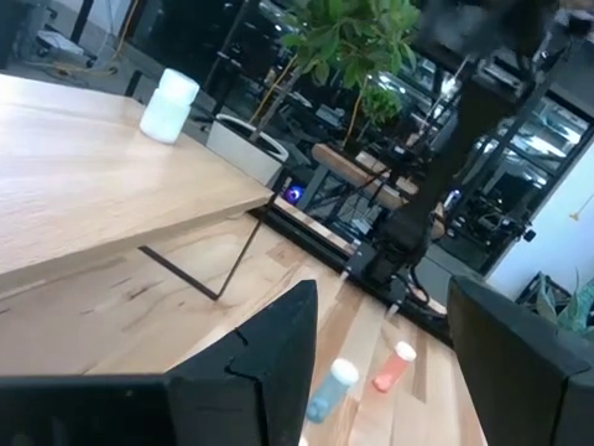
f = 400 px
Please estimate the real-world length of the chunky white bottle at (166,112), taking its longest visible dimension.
Around 62 millimetres, longest side.
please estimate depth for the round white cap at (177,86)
Looks like 358 millimetres.
